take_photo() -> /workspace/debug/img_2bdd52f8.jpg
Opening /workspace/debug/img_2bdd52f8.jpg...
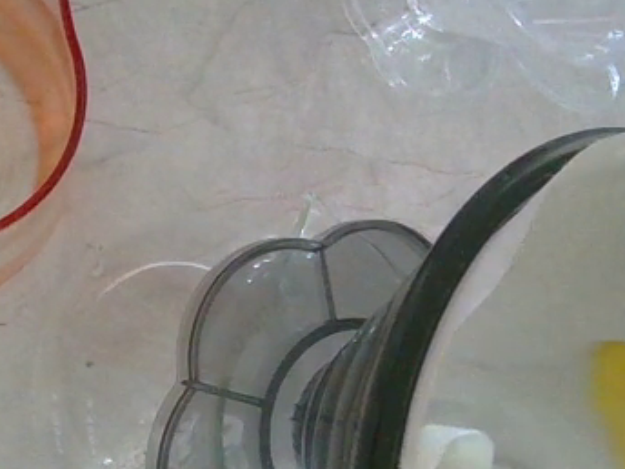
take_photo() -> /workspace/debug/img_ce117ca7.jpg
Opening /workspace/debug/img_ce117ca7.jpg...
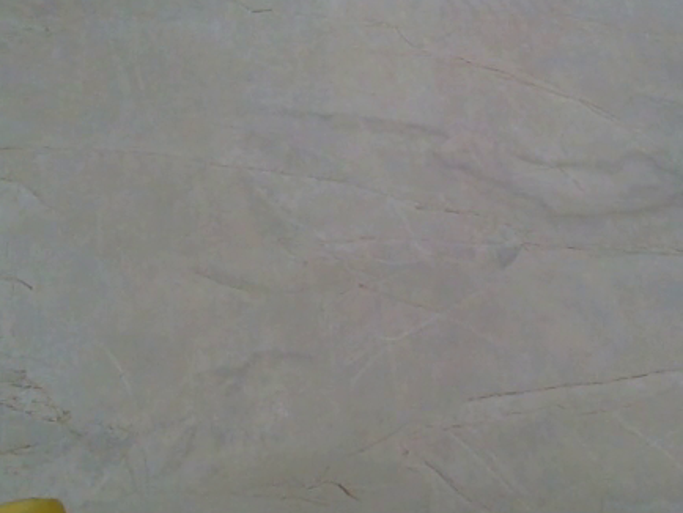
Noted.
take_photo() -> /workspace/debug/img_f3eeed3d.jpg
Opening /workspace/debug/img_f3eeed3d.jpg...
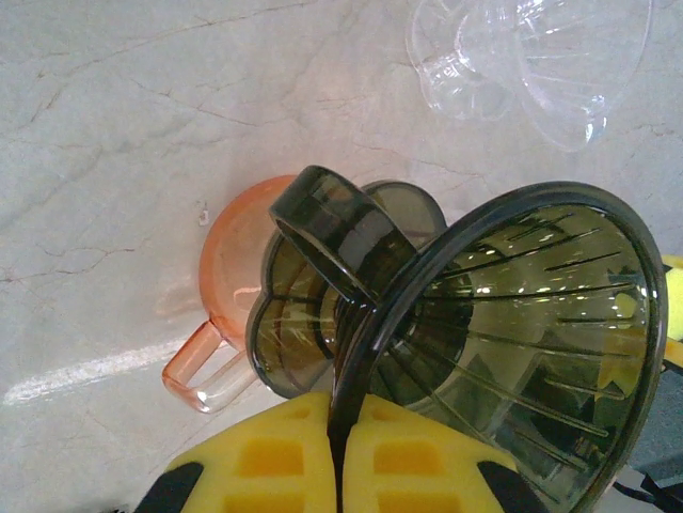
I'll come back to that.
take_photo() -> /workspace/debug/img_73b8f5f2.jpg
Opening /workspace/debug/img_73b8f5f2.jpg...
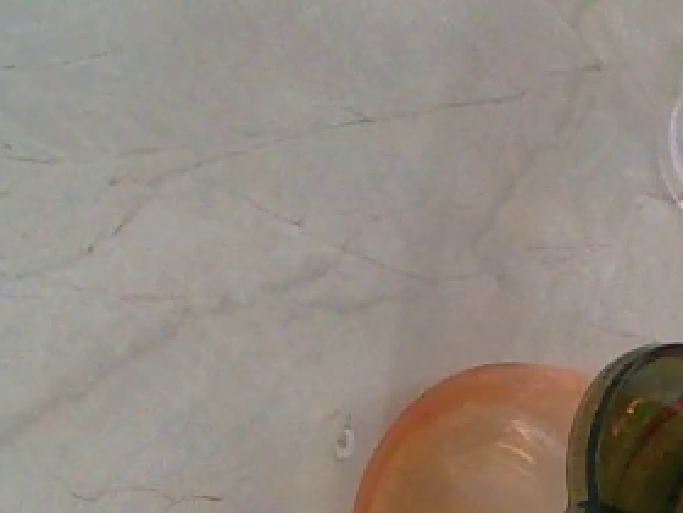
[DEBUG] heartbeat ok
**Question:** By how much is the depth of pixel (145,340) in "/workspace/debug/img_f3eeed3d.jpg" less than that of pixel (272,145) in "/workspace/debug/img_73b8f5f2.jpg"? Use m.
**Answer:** 0.05 meters

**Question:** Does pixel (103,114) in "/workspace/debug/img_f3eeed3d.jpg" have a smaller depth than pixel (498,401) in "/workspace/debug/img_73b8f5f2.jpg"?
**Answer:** yes

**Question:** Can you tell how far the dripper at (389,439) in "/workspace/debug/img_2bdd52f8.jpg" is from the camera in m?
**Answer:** roughly 0.08 meters

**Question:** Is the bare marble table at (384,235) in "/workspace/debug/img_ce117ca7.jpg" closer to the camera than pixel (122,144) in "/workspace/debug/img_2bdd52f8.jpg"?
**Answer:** yes

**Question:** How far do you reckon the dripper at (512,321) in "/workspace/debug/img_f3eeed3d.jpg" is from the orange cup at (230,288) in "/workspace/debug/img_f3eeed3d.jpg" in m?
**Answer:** roughly 0.14 meters

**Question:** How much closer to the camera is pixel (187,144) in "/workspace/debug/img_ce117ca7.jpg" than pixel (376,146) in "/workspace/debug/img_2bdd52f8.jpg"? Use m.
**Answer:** 0.08 meters

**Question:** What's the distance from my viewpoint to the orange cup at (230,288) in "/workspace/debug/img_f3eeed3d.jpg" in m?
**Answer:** roughly 0.22 meters

